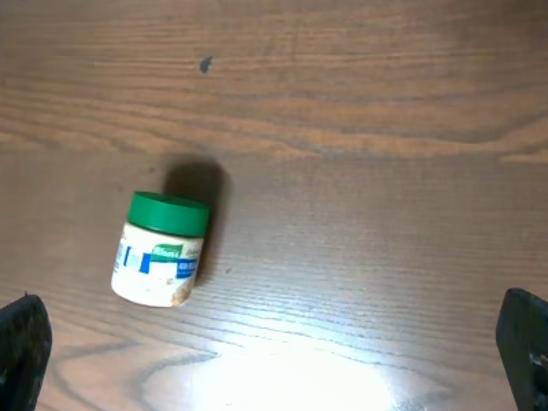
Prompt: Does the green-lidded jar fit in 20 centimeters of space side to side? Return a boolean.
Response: True

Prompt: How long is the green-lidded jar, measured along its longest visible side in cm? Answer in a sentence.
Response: The maximum extent of the green-lidded jar is roughly 8.9 centimeters.

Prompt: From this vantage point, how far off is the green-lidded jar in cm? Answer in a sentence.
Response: Seen from the camera, the green-lidded jar lies at a depth of 35.0 centimeters.

